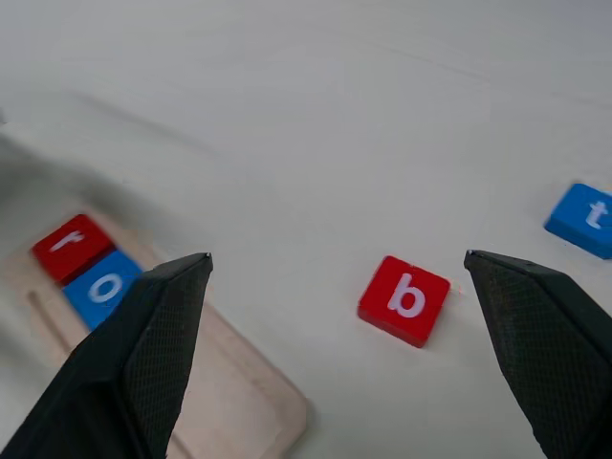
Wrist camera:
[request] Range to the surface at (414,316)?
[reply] 16.2 centimeters.
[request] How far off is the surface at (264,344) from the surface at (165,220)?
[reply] 9.5 centimeters.
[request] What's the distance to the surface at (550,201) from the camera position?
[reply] 20.3 centimeters.
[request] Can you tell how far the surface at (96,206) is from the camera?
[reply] 22.2 centimeters.
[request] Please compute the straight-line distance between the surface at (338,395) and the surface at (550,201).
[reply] 15.4 centimeters.
